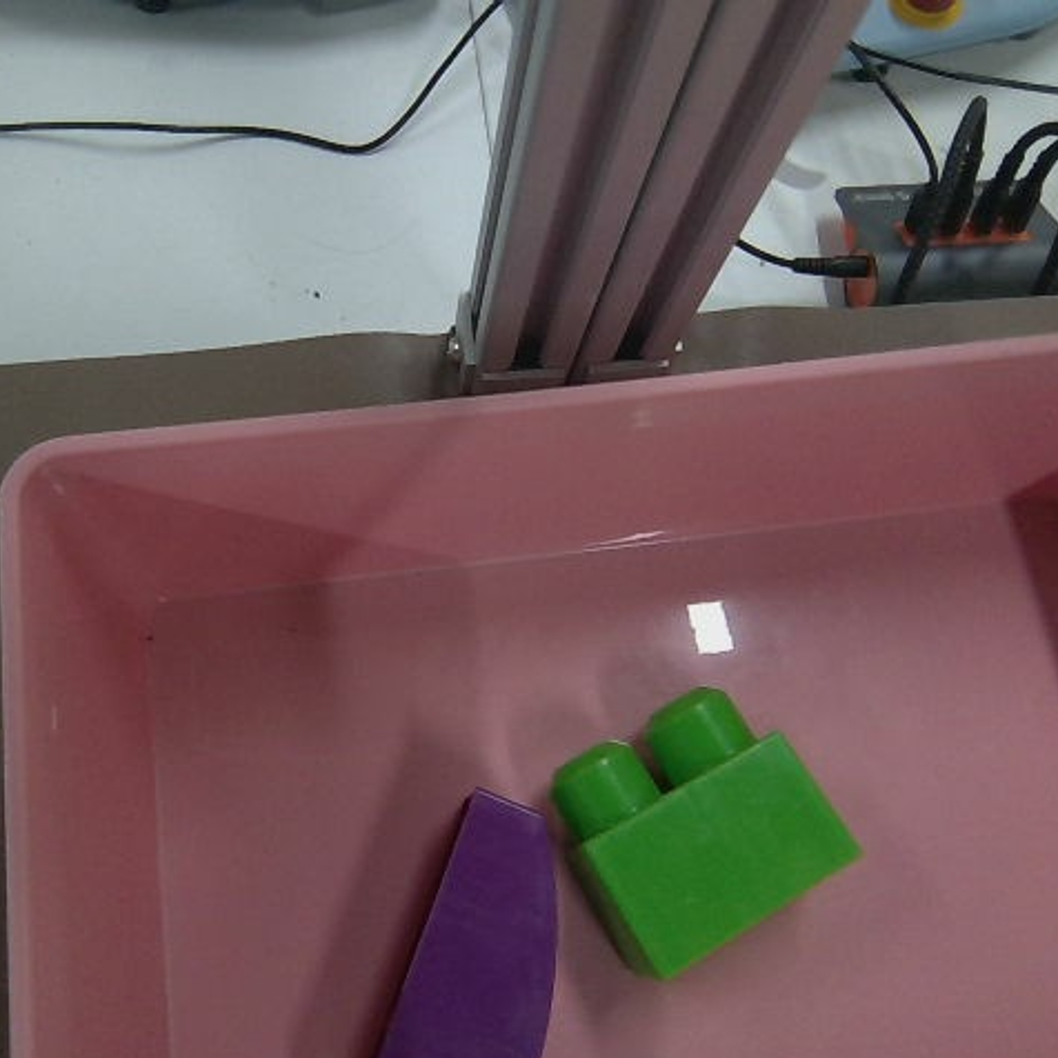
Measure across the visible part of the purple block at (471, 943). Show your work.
True size ≈ 3.5 cm
Edges: (423, 926), (555, 973)
Size in pixels = √((555 - 423)² + (973 - 926)²) = 140 px
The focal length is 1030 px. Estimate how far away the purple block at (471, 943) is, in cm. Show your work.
Depth = focal length × true size / size in pixels = 1030 × 3.5 / 140 = 25.8 cm
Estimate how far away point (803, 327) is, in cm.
35.6
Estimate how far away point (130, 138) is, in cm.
50.7
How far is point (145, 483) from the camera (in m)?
0.24
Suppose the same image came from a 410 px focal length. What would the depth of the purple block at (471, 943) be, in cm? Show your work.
Depth = focal length × true size / size in pixels = 410 × 3.5 / 140 = 10.2 cm
